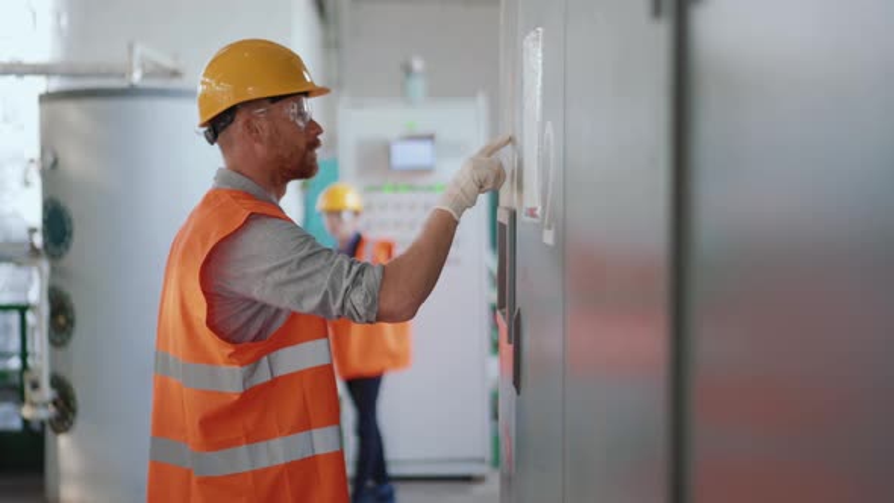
[INFO] range the reflective stripe on vest at (246, 453) to the safety glasses at (293, 111): 0.8 meters
[INFO] depth to the reflective stripe on vest at (246, 453): 3.2 meters
[INFO] the worker's yellow helmet at (252, 76) depth: 3.3 meters
